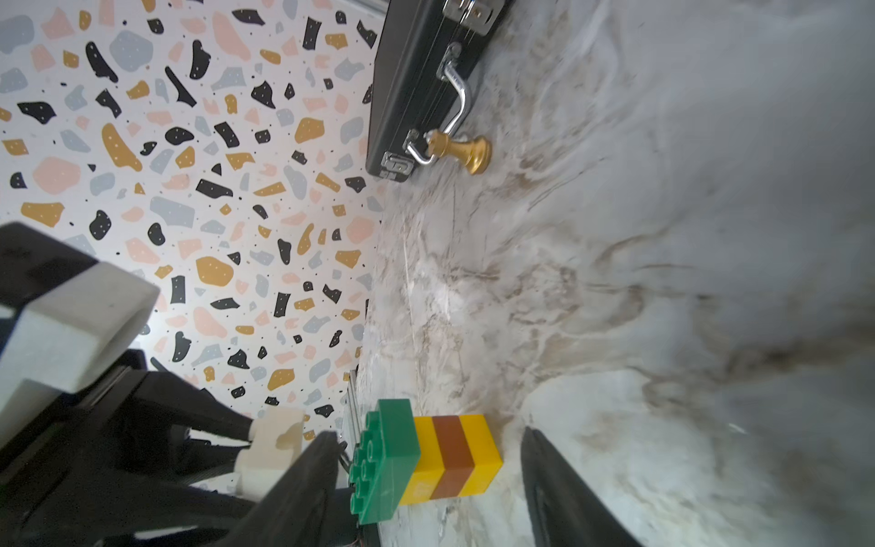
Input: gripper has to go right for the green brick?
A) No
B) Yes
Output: A)
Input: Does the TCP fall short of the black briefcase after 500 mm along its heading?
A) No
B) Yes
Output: A)
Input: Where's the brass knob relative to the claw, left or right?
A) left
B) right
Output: B)
